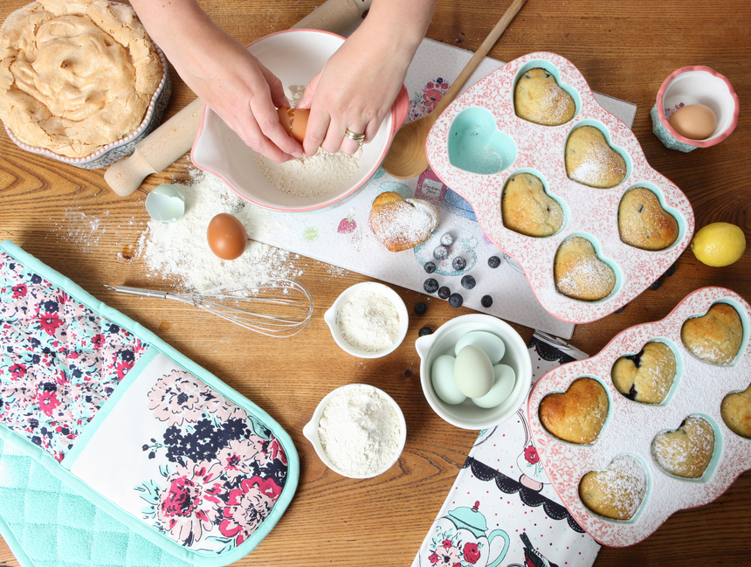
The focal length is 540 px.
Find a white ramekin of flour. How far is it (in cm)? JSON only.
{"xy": [357, 431], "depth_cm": 56.7}
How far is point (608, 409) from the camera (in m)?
0.559
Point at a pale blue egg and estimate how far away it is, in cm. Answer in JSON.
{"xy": [473, 371], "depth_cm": 51.9}
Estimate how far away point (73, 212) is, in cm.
64.7
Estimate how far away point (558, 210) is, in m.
0.564
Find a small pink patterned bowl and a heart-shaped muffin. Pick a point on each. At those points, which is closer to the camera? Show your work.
Small pink patterned bowl: at (694, 93), depth ≈ 61.8 cm
Heart-shaped muffin: at (615, 488), depth ≈ 54.5 cm
Depths: 54.5 < 61.8
Closer to the camera: heart-shaped muffin
